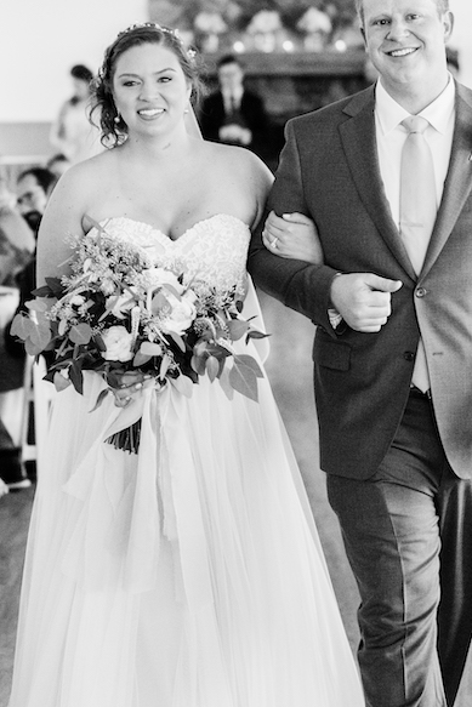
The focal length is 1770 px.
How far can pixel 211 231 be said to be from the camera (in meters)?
3.76

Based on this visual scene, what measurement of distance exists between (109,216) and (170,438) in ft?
1.63

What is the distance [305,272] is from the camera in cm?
355

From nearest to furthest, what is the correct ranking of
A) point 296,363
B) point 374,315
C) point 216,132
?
point 374,315 → point 296,363 → point 216,132

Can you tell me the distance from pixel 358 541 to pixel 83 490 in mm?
619

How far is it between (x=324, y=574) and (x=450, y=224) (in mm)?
930

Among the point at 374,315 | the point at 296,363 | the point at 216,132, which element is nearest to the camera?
the point at 374,315

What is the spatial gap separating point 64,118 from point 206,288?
1261 centimetres

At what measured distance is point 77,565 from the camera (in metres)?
3.75

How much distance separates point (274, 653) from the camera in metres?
3.85

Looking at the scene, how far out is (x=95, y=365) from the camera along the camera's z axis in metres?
3.68

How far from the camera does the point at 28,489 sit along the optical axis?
25.1ft

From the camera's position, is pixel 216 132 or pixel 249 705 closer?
pixel 249 705

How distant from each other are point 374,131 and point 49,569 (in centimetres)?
118

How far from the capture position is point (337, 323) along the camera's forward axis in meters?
3.49

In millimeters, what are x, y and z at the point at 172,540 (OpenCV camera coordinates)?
(-134, 395, 3764)

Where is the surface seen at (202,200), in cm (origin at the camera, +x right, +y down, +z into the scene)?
(-7, -33, 384)

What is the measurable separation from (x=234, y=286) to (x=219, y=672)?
815 millimetres

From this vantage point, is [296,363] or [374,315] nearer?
[374,315]

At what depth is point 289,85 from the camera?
2005cm

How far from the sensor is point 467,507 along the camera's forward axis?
11.9 ft

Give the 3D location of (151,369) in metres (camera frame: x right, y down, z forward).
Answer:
(-0.18, 0.03, 3.69)

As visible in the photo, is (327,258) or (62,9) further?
(62,9)
